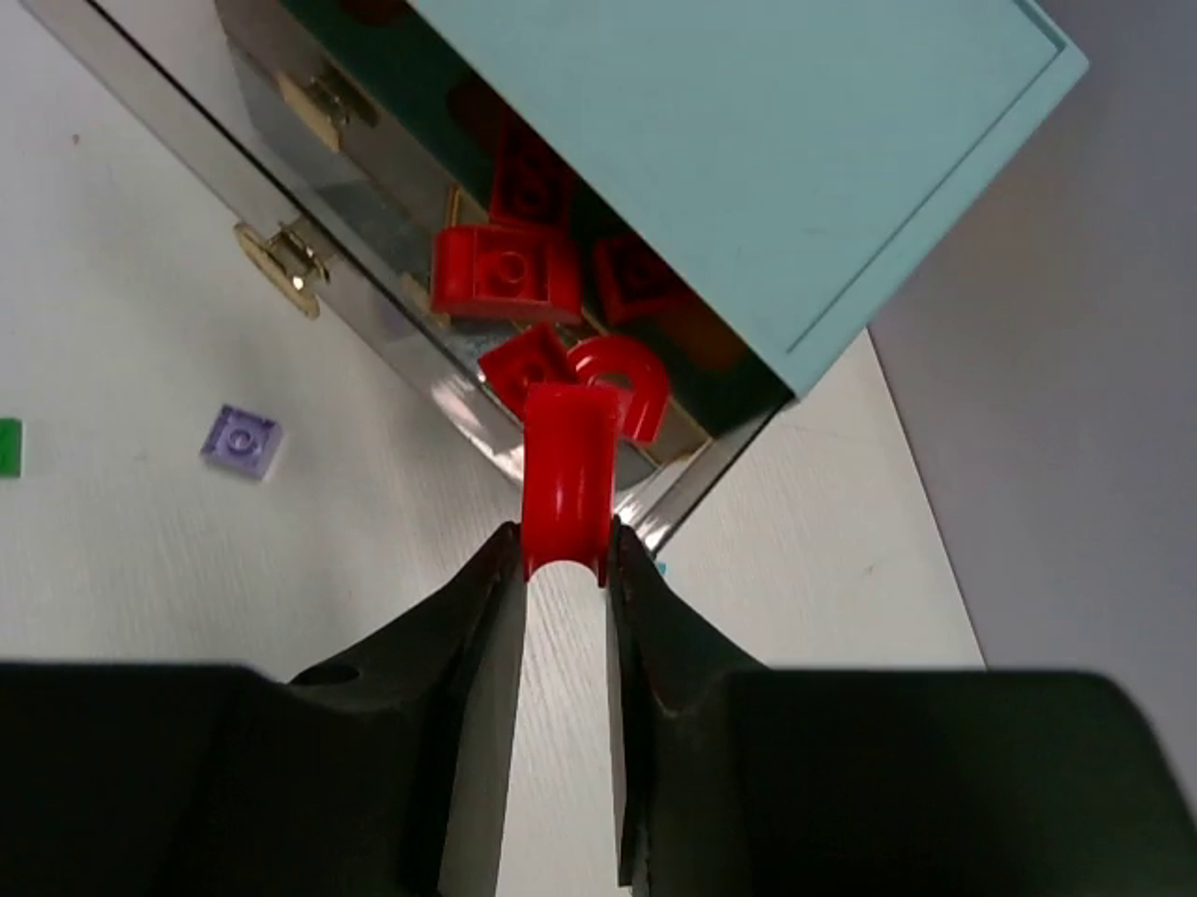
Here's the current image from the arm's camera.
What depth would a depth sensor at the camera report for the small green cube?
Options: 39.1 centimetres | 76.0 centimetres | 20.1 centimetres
39.1 centimetres
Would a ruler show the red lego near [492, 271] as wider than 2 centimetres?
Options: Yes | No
Yes
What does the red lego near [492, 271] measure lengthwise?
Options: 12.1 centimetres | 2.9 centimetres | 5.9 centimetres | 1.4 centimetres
5.9 centimetres
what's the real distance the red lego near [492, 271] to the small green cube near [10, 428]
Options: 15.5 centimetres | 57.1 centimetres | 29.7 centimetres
29.7 centimetres
